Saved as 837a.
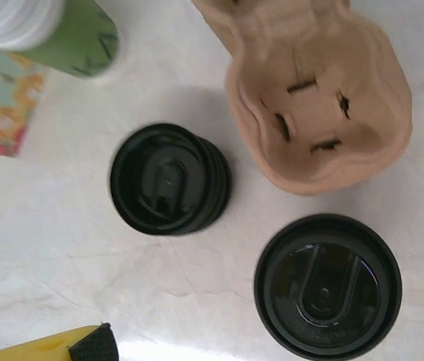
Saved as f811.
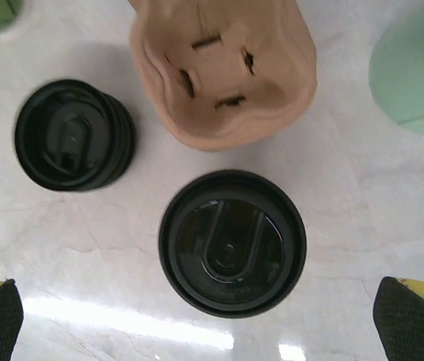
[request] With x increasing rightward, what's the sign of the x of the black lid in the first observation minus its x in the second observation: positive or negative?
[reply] positive
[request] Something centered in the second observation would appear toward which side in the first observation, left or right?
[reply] right
